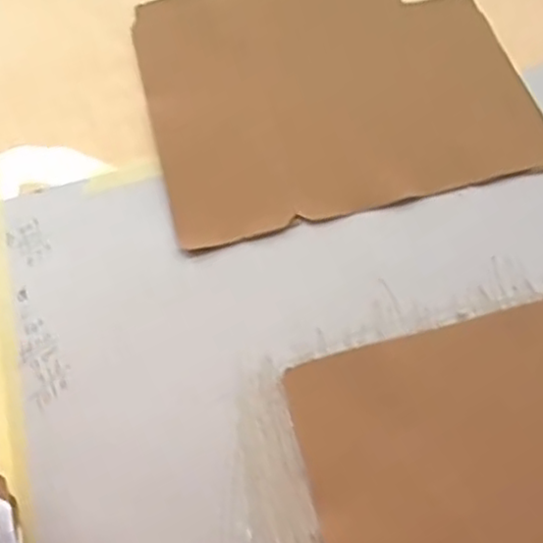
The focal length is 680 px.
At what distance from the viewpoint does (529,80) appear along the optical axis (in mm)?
466

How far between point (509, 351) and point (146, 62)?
1.006ft

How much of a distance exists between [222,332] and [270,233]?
0.071 m

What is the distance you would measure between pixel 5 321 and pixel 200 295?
0.116m

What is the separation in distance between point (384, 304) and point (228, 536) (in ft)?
0.508

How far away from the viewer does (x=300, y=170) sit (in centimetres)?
43.2

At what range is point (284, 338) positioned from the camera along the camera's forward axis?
394mm

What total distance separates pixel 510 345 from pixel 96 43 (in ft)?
1.142

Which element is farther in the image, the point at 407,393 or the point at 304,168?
the point at 304,168

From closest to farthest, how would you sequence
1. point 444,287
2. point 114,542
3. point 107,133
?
1. point 114,542
2. point 444,287
3. point 107,133

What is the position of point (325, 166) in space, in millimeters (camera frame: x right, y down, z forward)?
(34, -67, 432)

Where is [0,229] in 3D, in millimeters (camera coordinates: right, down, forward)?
(-171, -27, 427)

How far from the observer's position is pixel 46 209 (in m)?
0.433

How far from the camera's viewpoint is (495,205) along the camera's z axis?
42.5 cm

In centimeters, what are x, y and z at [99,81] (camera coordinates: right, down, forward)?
(-12.1, -13.4, 47.7)

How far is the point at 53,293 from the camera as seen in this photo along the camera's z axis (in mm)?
410

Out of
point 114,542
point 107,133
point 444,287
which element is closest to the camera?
point 114,542

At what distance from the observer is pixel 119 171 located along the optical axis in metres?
0.444

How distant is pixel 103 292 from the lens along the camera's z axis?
409mm

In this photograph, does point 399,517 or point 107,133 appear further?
point 107,133

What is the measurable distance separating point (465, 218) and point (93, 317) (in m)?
0.233

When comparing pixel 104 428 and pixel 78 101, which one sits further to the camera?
pixel 78 101

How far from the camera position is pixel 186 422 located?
0.375 metres
